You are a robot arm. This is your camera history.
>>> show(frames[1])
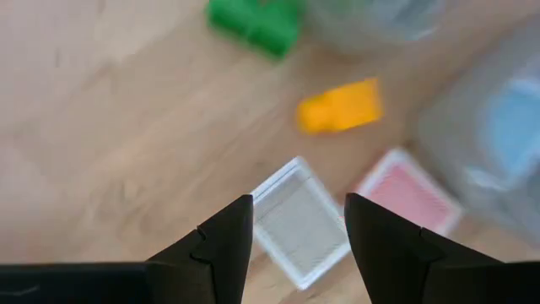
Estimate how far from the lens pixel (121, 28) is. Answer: 20 cm.
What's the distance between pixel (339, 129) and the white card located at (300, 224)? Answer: 8 cm.
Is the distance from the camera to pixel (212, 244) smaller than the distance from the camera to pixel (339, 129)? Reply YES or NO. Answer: YES.
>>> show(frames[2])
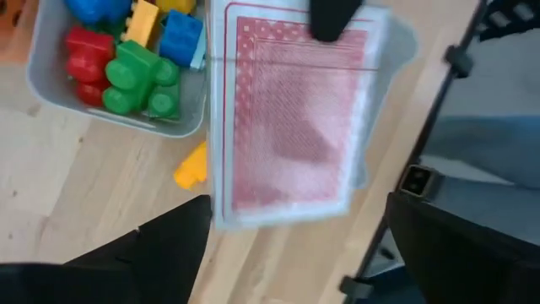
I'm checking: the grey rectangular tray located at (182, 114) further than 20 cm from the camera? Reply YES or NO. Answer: YES.
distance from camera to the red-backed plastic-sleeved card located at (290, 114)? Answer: 10 cm.
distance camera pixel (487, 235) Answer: 7 cm.
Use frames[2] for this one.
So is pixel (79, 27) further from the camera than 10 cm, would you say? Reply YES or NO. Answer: YES.
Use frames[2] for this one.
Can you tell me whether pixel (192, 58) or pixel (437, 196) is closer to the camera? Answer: Pixel (192, 58).
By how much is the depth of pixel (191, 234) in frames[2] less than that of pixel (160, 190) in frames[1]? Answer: 13 cm.
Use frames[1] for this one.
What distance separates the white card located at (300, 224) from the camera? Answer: 22 cm.
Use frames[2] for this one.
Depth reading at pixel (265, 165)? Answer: 10 cm.
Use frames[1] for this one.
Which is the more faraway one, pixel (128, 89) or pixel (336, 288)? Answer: Pixel (336, 288).
